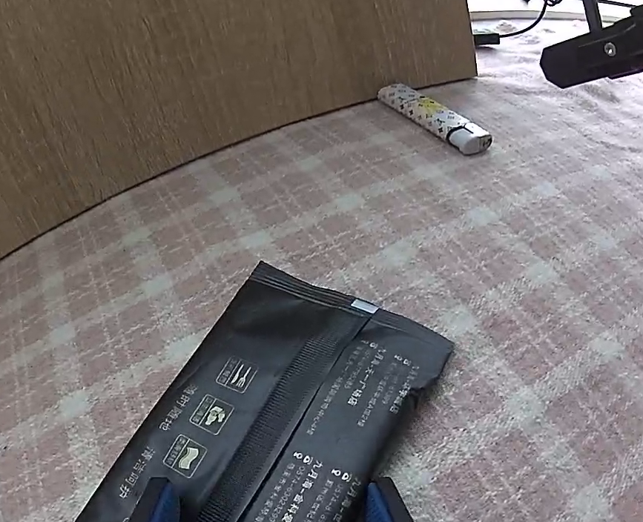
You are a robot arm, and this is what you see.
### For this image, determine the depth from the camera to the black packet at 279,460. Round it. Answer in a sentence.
The black packet at 279,460 appears at a camera distance of 11 centimetres.

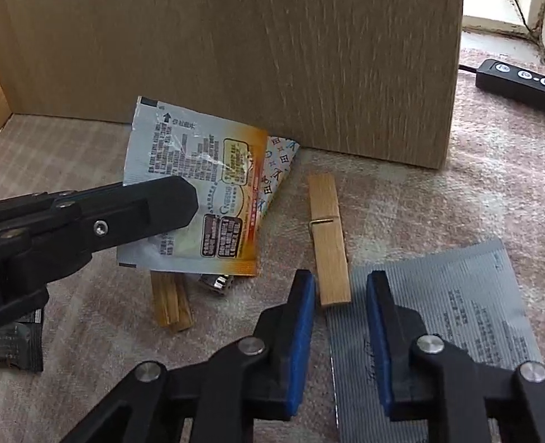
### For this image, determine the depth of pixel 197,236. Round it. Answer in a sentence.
Pixel 197,236 appears at a camera distance of 13 centimetres.

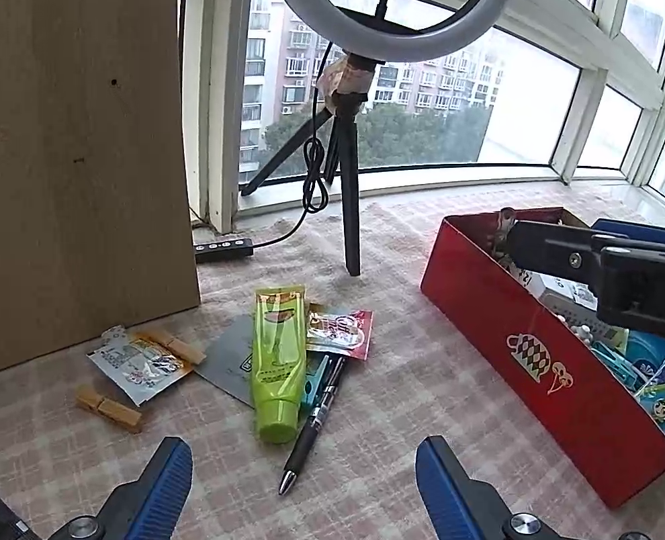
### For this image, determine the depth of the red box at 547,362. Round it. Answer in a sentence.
The red box at 547,362 appears at a camera distance of 30 centimetres.

